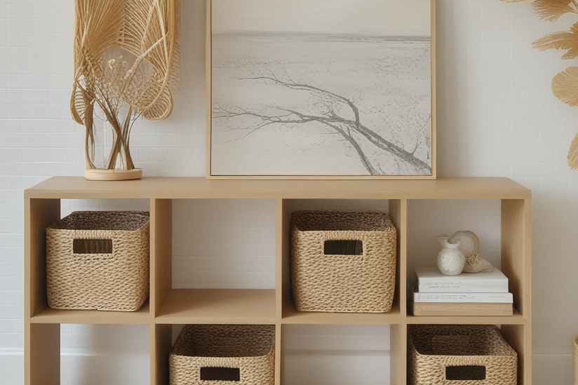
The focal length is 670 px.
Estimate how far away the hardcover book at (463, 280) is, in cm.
219.7
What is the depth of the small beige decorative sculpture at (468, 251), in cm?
230.7
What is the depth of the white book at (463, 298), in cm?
219.1
